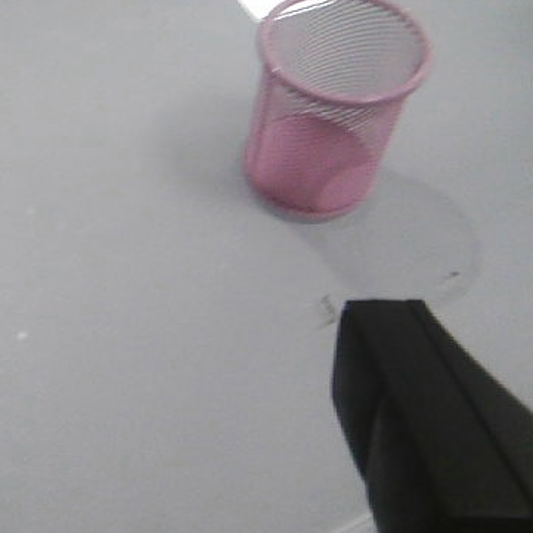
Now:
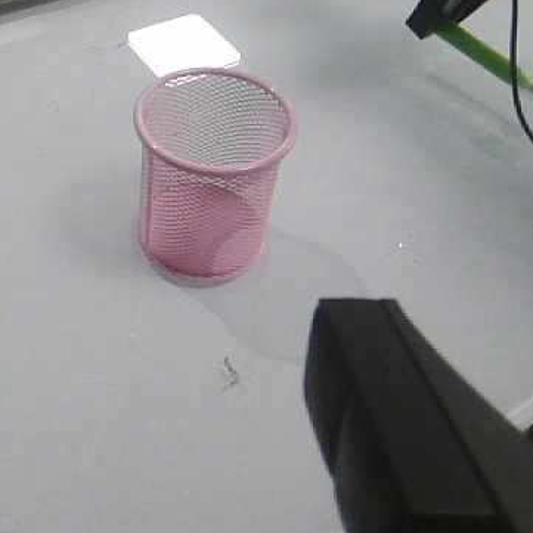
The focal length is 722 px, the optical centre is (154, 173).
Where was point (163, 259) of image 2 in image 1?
[267, 191]
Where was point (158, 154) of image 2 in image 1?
[280, 78]
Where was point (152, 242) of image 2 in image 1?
[258, 174]
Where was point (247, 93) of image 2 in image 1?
[381, 19]
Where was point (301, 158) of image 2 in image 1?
[425, 97]
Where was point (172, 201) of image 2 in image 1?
[284, 131]
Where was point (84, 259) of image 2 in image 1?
[187, 184]
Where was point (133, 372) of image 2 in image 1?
[229, 301]
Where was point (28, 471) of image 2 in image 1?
[121, 383]
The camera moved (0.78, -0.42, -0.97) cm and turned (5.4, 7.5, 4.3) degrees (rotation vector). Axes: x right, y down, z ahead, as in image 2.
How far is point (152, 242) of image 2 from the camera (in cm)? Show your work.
In image 1: (258, 174)
Lens distortion: small
Without the rotation = (258, 174) rotated by (-5.4, -7.5, -4.3) degrees = (165, 238)
Disparity in x = 165 - 152 = 13 px
Pixels from centre = 165 - 154 = 11 px
Depth = (focal length · move right - pixels from centre · move ahead) / disparity = (722 · 0.78 - 11 · (-0.97)) / 13 = (563.16 - (-10.67)) / 13 = 573.83 / 13 = 44.1 cm
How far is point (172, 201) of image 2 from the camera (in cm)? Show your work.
In image 1: (284, 131)
Lens distortion: small
Without the rotation = (284, 131) rotated by (-5.4, -7.5, -4.3) degrees = (187, 193)
Disparity in x = 187 - 172 = 15 px
Pixels from centre = 187 - 154 = 33 px
Depth = (focal length · move right - pixels from centre · move ahead) / disparity = (722 · 0.78 - 33 · (-0.97)) / 15 = (563.16 - (-32.01)) / 15 = 595.17 / 15 = 39.7 cm
